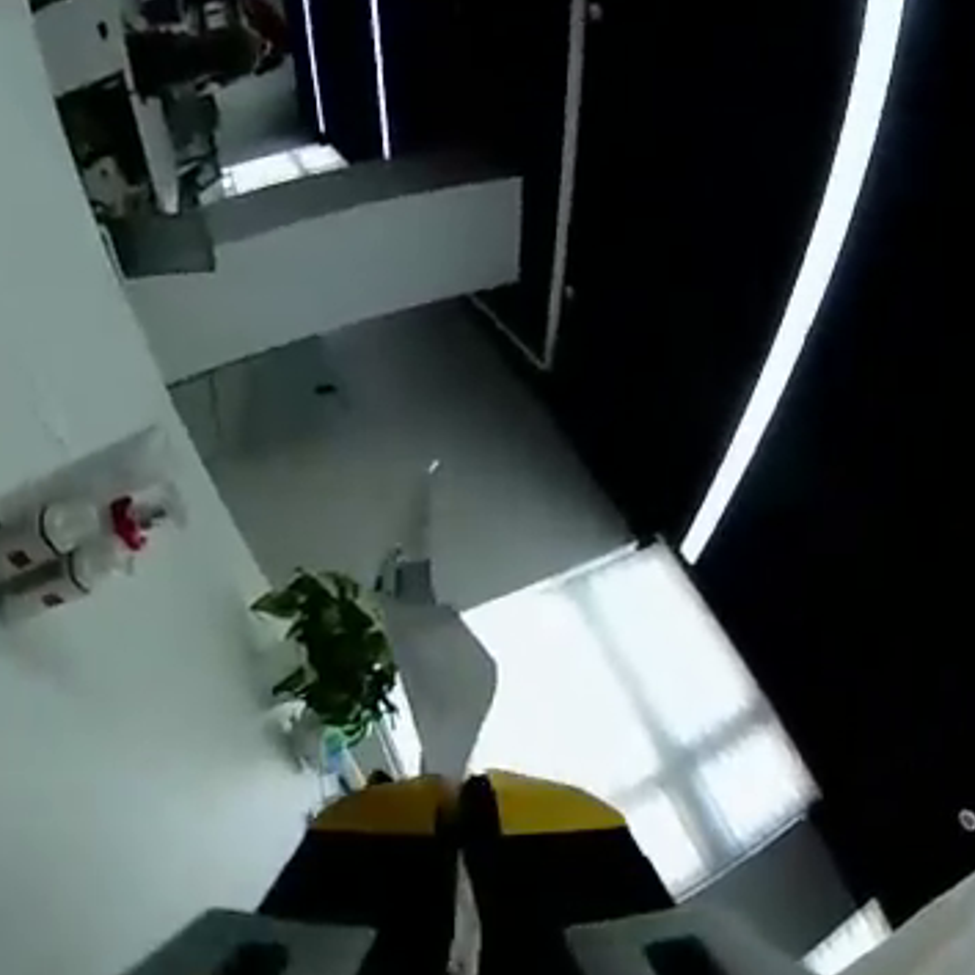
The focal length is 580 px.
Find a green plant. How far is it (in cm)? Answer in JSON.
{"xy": [342, 681], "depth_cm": 117.6}
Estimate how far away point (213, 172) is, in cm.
325.4
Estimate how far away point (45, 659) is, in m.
0.38
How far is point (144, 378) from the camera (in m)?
1.02
